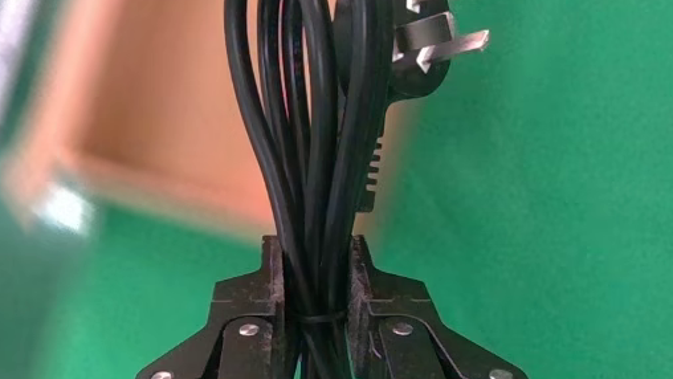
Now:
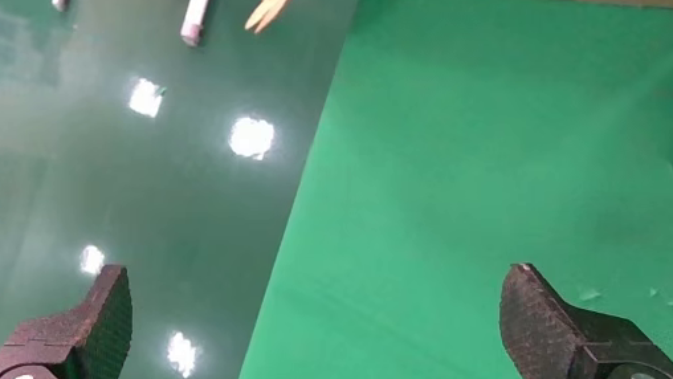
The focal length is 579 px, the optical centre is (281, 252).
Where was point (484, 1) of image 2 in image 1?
[192, 226]
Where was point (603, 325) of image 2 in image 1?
on the gripper
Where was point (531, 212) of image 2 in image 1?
out of view
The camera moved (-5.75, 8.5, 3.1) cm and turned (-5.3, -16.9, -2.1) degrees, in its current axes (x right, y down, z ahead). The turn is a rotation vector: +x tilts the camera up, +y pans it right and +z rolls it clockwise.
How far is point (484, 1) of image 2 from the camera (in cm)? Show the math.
Match in image 1: (192, 226)
Lens distortion: small
Corrected for the turn = (192, 226) rotated by (5.3, 16.9, 2.1) degrees = (366, 172)
Disparity in y = 172 - 1 = 171 px
Pixels from centre = 172 - 252 = -80 px
Depth = (focal length · move down - pixels from centre · move ahead) / disparity = (579 · 8.5 - (-80) · 3.1) / 171 = (4921.5 - (-248)) / 171 = 5169.5 / 171 = 30.2 cm
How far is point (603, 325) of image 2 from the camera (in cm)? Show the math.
Match in image 1: it moves with the camera, so can't triangulate
Depth by eye ≈ 12.2 cm
